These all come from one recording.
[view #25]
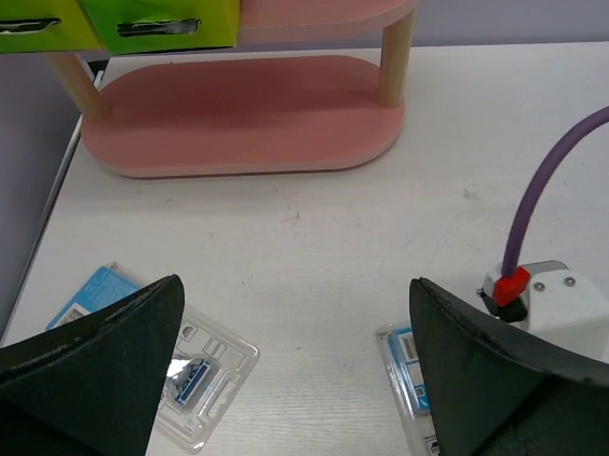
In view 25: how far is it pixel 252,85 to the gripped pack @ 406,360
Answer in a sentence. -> A straight line from pixel 252,85 to the gripped pack @ 406,360 would be 37.6 centimeters long.
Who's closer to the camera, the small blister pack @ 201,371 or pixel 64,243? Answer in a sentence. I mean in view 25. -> Out of the small blister pack @ 201,371 and pixel 64,243, closest to the camera is the small blister pack @ 201,371.
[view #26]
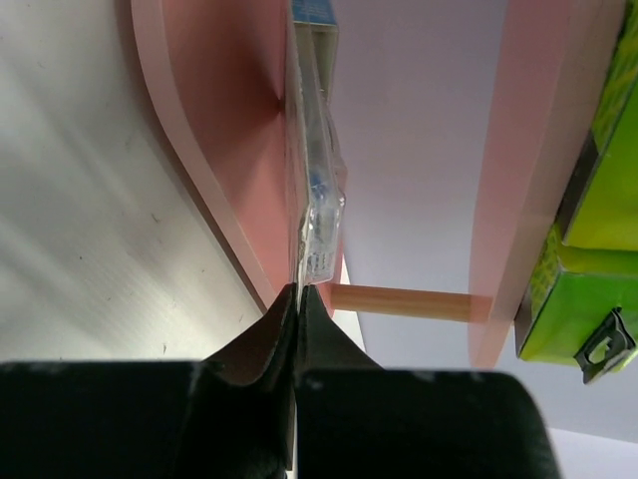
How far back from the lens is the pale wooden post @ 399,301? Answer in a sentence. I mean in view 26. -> In camera coordinates, the pale wooden post @ 399,301 has a depth of 43.1 centimeters.
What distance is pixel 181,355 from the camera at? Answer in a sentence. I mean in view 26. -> The distance between the camera and pixel 181,355 comes out to 23.7 centimeters.
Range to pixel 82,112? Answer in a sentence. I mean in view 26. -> From the lens, pixel 82,112 is about 16.0 centimeters away.
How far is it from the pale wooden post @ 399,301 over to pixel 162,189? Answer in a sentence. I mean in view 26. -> The distance separating the pale wooden post @ 399,301 and pixel 162,189 is roughly 29.5 centimeters.
